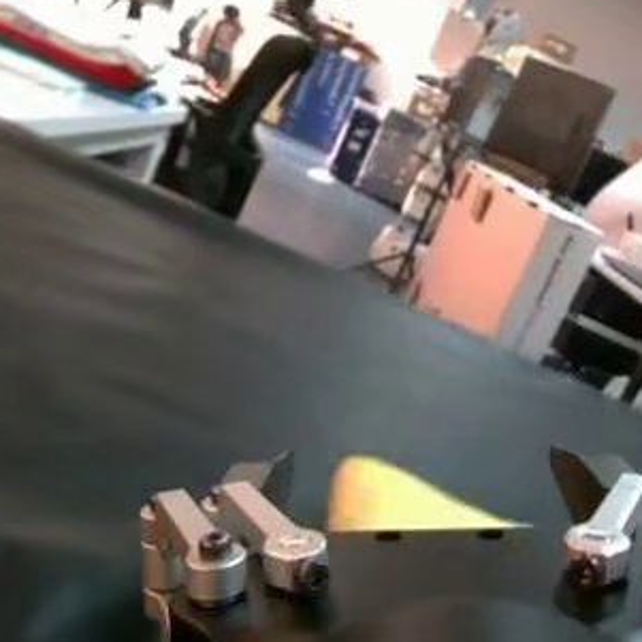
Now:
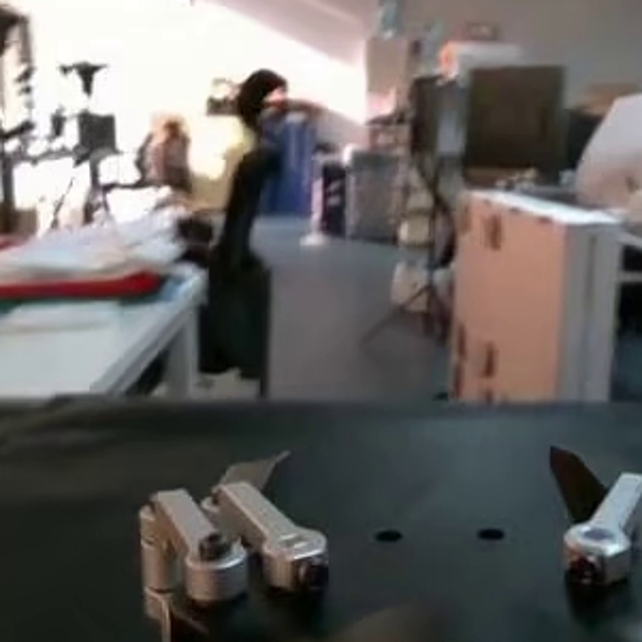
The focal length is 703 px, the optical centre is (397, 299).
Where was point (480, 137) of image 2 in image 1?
[510, 123]
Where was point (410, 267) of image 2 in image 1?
[397, 232]
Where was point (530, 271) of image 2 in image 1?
[500, 250]
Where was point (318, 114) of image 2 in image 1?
[374, 61]
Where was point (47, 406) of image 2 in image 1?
out of view
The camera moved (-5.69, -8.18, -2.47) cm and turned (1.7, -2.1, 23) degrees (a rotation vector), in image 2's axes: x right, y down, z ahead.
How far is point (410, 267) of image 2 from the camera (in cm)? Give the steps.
Match in image 1: (397, 232)
Lens distortion: small
Corrected for the turn = (397, 232) rotated by (-1.7, 2.1, -23) degrees = (400, 253)
Disparity in y = 253 - 267 = -14 px
Pixels from centre = 253 - 299 = -46 px
Depth = (focal length * move down - pixels from centre * move ahead) / disparity = (703 * (-8.18) - (-46) * (-2.47)) / (-14) = (-5750.54 - 113.62) / (-14) = -5864.16 / (-14) = 418.9 cm
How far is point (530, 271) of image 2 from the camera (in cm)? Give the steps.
Match in image 1: (500, 250)
Lens distortion: small
Corrected for the turn = (500, 250) rotated by (-1.7, 2.1, -23) degrees = (502, 229)
Disparity in y = 229 - 271 = -42 px
Pixels from centre = 229 - 299 = -70 px
Depth = (focal length * move down - pixels from centre * move ahead) / disparity = (703 * (-8.18) - (-70) * (-2.47)) / (-42) = (-5750.54 - 172.9) / (-42) = -5923.44 / (-42) = 141.0 cm
